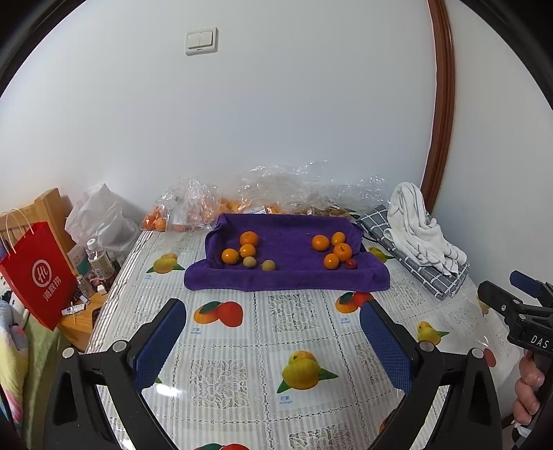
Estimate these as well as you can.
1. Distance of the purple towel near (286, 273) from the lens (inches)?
14.6
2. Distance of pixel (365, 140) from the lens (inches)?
22.2
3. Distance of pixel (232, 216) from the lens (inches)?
20.6
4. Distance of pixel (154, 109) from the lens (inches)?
17.9
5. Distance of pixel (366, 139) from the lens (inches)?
22.2
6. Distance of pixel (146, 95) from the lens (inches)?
16.7
